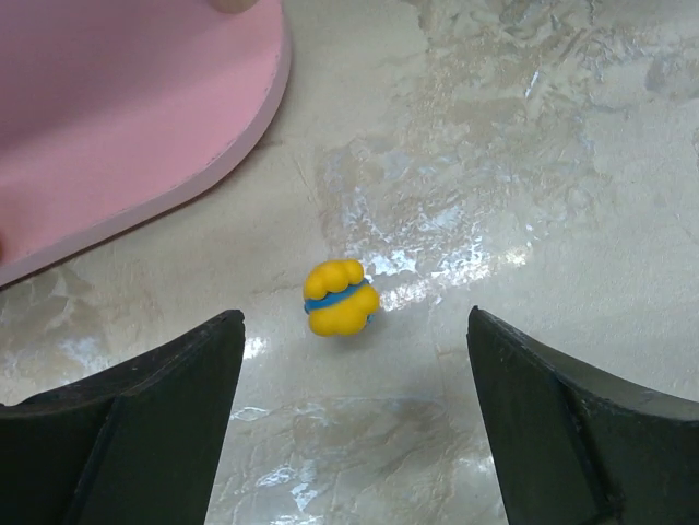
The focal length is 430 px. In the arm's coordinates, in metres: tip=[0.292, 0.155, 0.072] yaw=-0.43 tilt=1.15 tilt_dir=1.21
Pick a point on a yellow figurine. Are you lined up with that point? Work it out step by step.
Yellow figurine: pixel (341, 305)
Spot straight below the gripper: (360, 326)
Gap right in the picture ≈ -0.007 m
Gap up in the picture ≈ 0.008 m
Picture right, in the arm's axes = (cos(yaw), sin(yaw)) = (cos(-0.43), sin(-0.43)) = (0.909, -0.417)
Picture up, in the arm's axes = (-sin(yaw), cos(yaw)) = (0.417, 0.909)
Move = gap right × picture right + gap up × picture up = -0.007 × (0.909, -0.417) + 0.008 × (0.417, 0.909) = (-0.003, 0.010) m
Goal = tip + move = (0.292, 0.155) + (-0.003, 0.010) = (0.289, 0.165) m
Length of the move = √((-0.003)² + 0.010²) = 0.010 m
Lined up (within 0.02 m)? 0.010 < 0.02, so yes
